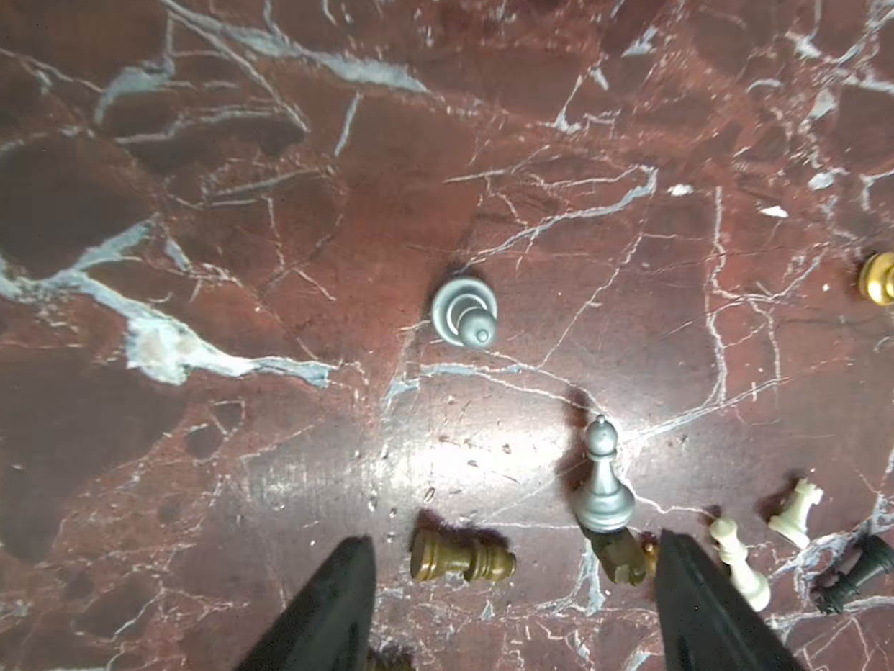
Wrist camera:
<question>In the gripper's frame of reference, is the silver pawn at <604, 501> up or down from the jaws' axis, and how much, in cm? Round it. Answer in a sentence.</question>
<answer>For the arm to point straight at the silver pawn at <604, 501>, its up/down shift in the tool frame is 7 centimetres down.</answer>
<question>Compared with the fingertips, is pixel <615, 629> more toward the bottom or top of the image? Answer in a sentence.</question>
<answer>Pixel <615, 629> is nearer the bottom of the image than the fingertips.</answer>
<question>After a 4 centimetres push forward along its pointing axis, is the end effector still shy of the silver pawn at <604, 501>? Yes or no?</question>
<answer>yes</answer>
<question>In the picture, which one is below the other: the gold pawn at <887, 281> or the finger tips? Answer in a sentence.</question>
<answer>In the picture, the finger tips are below the gold pawn at <887, 281>.</answer>
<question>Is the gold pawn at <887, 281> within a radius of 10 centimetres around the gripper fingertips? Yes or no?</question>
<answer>no</answer>
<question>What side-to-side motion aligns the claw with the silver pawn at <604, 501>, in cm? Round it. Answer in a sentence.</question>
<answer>Taken left-right from the claw, the silver pawn at <604, 501> is located 4 centimetres right.</answer>
